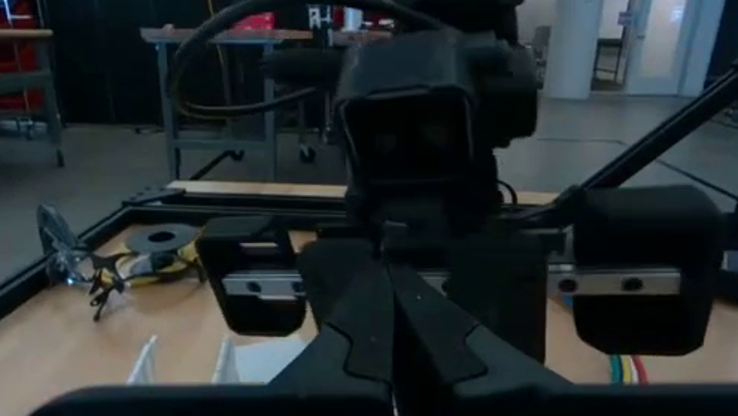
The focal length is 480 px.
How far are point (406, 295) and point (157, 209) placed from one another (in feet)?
1.831

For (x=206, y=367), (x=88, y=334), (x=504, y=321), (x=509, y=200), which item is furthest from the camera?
(x=509, y=200)

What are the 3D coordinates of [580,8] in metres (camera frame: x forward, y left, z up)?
(5.017, -2.179, 2.062)

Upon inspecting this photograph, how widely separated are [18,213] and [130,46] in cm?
215.9

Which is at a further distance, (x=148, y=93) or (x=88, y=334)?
(x=148, y=93)

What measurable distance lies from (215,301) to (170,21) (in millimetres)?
4361

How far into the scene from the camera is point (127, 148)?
12.940 feet

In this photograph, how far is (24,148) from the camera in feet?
12.799

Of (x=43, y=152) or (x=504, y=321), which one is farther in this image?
(x=43, y=152)

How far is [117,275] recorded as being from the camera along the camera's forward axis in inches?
15.81

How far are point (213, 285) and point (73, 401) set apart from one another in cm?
17.9

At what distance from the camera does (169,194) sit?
61.9 centimetres

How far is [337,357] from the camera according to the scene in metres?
0.064

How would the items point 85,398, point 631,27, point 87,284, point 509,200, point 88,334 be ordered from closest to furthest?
point 85,398 < point 88,334 < point 87,284 < point 509,200 < point 631,27

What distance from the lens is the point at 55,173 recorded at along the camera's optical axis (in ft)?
10.746

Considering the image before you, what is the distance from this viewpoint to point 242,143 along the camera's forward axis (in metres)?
3.081

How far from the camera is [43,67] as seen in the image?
11.318 ft

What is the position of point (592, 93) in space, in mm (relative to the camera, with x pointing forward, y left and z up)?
(5426, -2476, 1275)

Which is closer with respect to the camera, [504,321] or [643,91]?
[504,321]

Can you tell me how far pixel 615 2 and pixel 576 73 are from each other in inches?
31.62

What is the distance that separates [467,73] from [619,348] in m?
0.121

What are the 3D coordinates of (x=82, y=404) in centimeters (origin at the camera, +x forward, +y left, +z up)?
(3.4, 2.1, -1.4)

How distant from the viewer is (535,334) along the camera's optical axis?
15.8 cm
